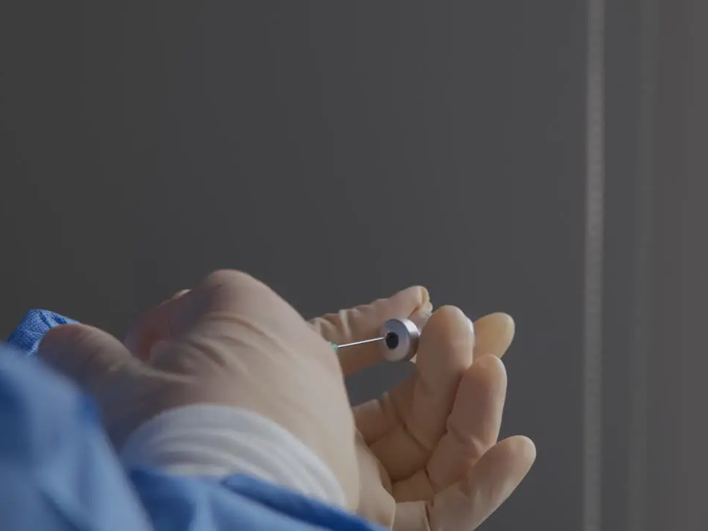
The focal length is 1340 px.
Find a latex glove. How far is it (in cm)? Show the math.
Position in the image: (219, 368)
Edge pixels: (49, 333), (346, 396)
Apparent size = sqrt((346 - 49)**2 + (396 - 333)**2) = 304 px
Actual size ~ 10.5 cm
Depth = focal length * actual size / apparent size = 1340 * 10.5 / 304 = 46.3 cm
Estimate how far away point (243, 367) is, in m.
0.448
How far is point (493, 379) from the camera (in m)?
0.522
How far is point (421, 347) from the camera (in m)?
0.544
